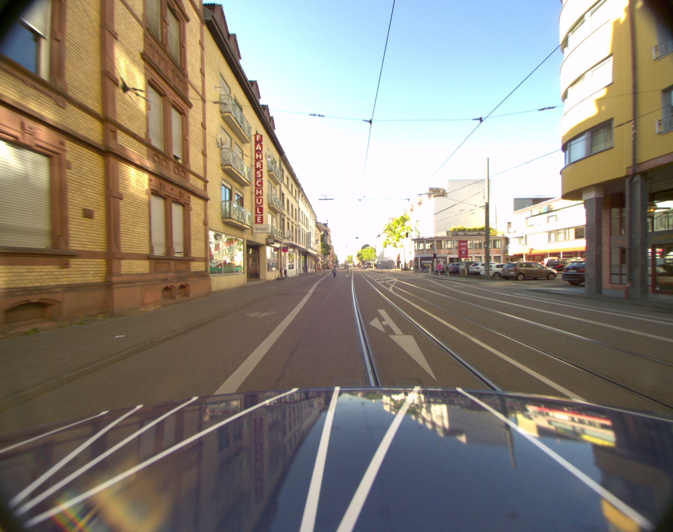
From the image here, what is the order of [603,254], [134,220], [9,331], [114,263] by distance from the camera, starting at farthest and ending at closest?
[603,254] → [134,220] → [114,263] → [9,331]

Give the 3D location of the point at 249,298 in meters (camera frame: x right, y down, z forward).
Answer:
(-4.40, 1.48, 11.77)

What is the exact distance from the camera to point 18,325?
4839 millimetres

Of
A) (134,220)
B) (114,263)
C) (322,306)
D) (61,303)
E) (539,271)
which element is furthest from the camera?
(539,271)

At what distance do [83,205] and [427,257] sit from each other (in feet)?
147

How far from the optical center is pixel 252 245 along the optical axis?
64.8ft

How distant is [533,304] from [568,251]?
115 feet

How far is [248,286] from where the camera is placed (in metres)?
16.2

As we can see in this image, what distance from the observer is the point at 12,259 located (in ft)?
15.0

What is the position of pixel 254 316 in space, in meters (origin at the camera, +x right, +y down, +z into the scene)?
(-2.84, 1.64, 8.10)

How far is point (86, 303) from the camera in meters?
5.92

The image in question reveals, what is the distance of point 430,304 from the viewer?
10.1 m

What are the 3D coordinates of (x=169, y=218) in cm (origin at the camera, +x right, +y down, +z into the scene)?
(-622, -184, 872)

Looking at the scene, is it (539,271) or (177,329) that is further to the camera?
(539,271)

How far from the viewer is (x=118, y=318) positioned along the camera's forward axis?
652 cm

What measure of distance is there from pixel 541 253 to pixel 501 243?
616cm

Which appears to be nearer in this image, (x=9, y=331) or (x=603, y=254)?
(x=9, y=331)

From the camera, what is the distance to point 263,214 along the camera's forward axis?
17.1 meters

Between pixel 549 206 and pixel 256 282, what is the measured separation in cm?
4436

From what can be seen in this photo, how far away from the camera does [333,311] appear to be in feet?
28.0

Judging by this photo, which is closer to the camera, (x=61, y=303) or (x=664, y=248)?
(x=61, y=303)

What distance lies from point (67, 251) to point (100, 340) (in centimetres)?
241

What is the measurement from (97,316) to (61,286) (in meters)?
1.07
